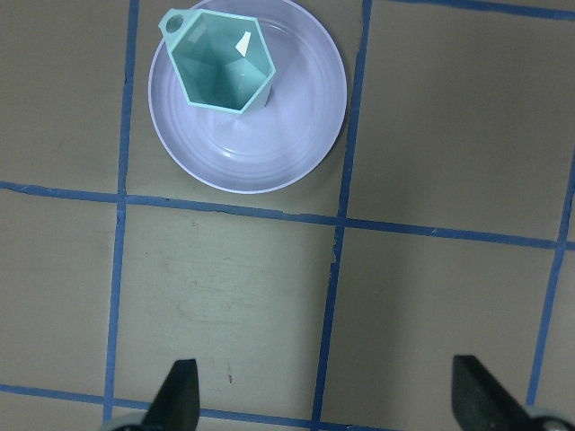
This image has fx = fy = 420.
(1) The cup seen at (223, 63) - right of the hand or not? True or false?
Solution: False.
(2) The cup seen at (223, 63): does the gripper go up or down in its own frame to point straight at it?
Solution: Up.
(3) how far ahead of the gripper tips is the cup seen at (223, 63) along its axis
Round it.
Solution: Approximately 29 centimeters.
